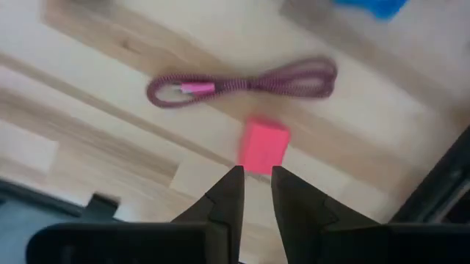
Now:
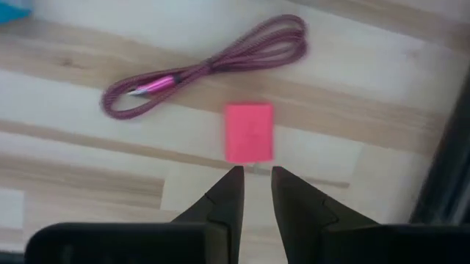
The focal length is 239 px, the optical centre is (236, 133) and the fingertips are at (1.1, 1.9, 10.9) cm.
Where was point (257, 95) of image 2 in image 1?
[279, 116]
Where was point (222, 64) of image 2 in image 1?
[261, 84]
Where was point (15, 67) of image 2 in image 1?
[79, 37]
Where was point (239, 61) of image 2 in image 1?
[276, 85]
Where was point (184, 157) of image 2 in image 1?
[201, 150]
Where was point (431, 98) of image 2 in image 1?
[418, 154]
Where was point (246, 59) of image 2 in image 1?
[281, 85]
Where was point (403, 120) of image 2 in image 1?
[390, 166]
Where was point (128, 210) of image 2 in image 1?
[140, 180]
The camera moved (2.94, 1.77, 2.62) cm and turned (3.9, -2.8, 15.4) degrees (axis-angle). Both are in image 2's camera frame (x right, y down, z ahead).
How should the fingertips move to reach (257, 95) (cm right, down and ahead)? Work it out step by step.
Same point in image 1: (279, 116)
Lens distortion: small
With the camera's turn undone = (279, 116) rotated by (-3.9, 2.8, -15.4) degrees = (287, 120)
Parallax in x = 287 - 257 = 30 px
Pixels from centre = 287 - 236 = 51 px
Depth = (focal length × move right - pixels from centre × move ahead) / parallax = (239 × 2.94 - 51 × 2.62) / 30 = (702.66 - 133.62) / 30 = 569.04 / 30 = 19.0 cm
Right of the camera = (x - centre x) × depth / focal length = (257 - 236) × 19.0 / 239 = 1.7 cm
Down from the camera = (y - centre y) × depth / focal length = (95 - 133) × 19.0 / 239 = -3.0 cm
From the fingertips = (right, down, depth) - fingertips = (1.7, -3.0, 19.0) - (1.1, 1.9, 10.9) = (0.6, -4.9, 8.1) cm
Would closing now pinch that exact spot? no
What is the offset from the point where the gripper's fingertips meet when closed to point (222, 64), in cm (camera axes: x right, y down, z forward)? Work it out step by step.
Same point in image 1: (261, 84)
Lens distortion: small
With the camera's turn undone = (261, 84) rotated by (-3.9, 2.8, -15.4) degrees = (261, 94)
Parallax in x = 261 - 222 = 39 px
Pixels from centre = 261 - 236 = 25 px
Depth = (focal length × move right - pixels from centre × move ahead) / parallax = (239 × 2.94 - 25 × 2.62) / 39 = (702.66 - 65.5) / 39 = 637.16 / 39 = 16.3 cm
Right of the camera = (x - centre x) × depth / focal length = (222 - 236) × 16.3 / 239 = -1.0 cm
Down from the camera = (y - centre y) × depth / focal length = (64 - 133) × 16.3 / 239 = -4.7 cm
From the fingertips = (right, down, depth) - fingertips = (-1.0, -4.7, 16.3) - (1.1, 1.9, 10.9) = (-2.1, -6.6, 5.4) cm
Would closing now pinch that exact spot? no
